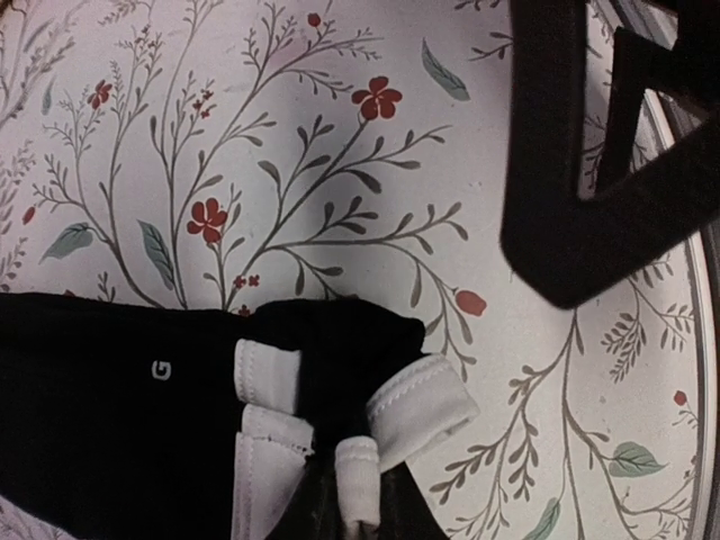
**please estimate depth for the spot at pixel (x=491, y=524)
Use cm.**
The spot at pixel (x=491, y=524) sits about 10.7cm away.

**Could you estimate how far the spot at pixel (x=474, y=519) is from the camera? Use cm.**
Depth: 10.8cm.

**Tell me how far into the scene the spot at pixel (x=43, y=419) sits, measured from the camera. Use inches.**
Around 3.5in.

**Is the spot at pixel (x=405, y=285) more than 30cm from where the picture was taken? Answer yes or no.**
no

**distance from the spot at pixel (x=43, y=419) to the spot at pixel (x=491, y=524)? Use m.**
About 0.156m, straight-line.

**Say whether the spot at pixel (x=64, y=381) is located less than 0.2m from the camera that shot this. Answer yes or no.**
yes

